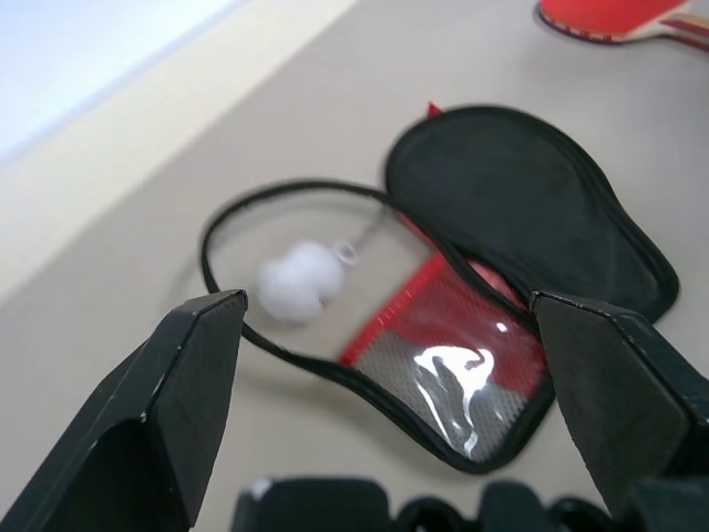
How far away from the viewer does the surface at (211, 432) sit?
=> 77 mm
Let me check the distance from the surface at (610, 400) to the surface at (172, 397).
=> 71 mm
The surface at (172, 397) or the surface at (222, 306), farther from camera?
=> The surface at (222, 306)
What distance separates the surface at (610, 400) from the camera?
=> 74 mm
